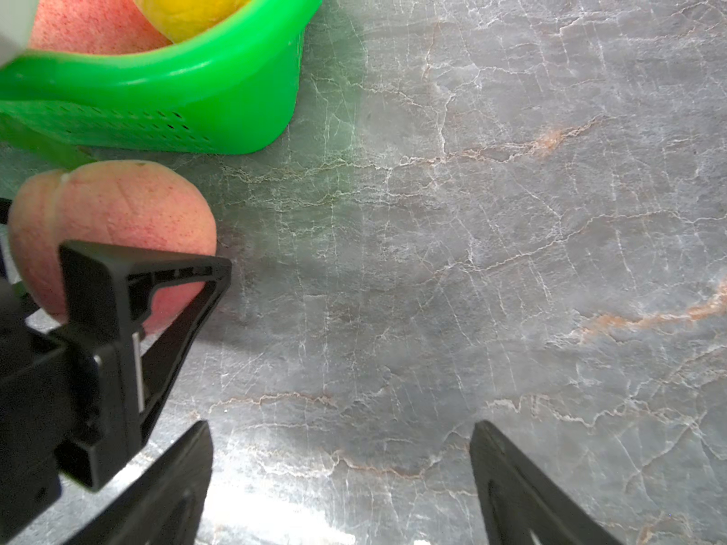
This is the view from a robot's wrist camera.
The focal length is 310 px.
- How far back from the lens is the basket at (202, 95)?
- 3.8 inches
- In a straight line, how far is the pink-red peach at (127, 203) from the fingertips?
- 4.3 inches
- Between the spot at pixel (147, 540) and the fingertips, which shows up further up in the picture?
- The fingertips
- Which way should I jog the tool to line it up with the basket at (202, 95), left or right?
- Left
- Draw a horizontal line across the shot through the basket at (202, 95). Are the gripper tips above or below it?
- Below
